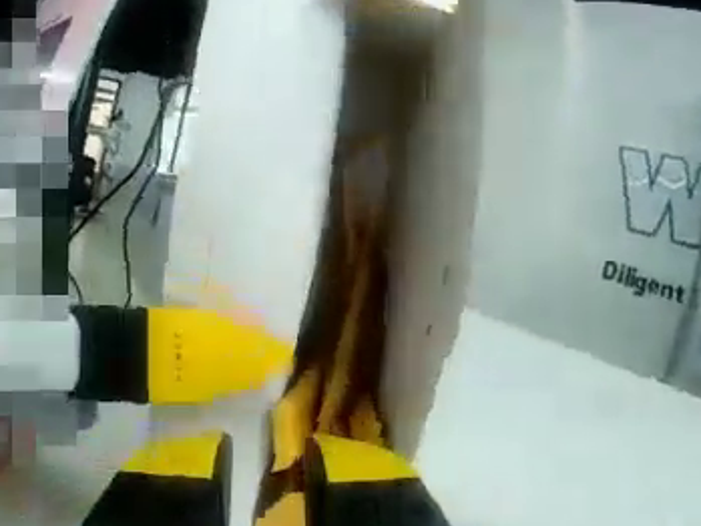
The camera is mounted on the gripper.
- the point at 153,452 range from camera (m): 0.09
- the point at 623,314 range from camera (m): 1.90
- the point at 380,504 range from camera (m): 0.08
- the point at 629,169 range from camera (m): 1.87
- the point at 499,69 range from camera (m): 2.22
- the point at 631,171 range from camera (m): 1.87
